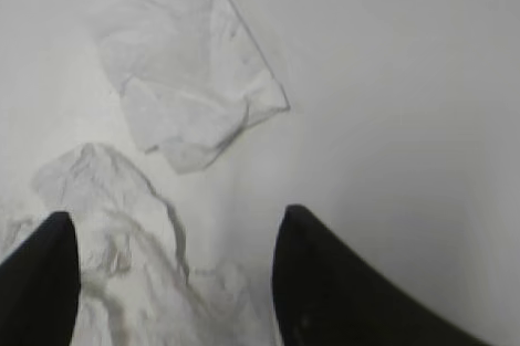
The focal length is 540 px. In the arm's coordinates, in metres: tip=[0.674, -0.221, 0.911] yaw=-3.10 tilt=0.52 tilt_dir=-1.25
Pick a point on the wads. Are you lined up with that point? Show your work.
Wads: pixel (170, 106)
Where the gripper would land: (218, 214)
Error right in the picture ≈ -0.022 m
Error up in the picture ≈ 0.052 m
Picture right, in the arm's axes = (cos(yaw), sin(yaw)) = (cos(-3.10), sin(-3.10)) = (-0.999, -0.042)
Picture up, in the arm's axes = (-sin(yaw), cos(yaw)) = (0.042, -0.999)
Move = error right × picture right + error up × picture up = -0.022 × (-0.999, -0.042) + 0.052 × (0.042, -0.999) = (0.024, -0.051) m
Goal = tip + move = (0.674, -0.221) + (0.024, -0.051) = (0.698, -0.272) m
Distance to move = √(0.024² + (-0.051)²) = 0.056 m
Lined up (within 0.02 m)? 0.056 ≥ 0.02, so no
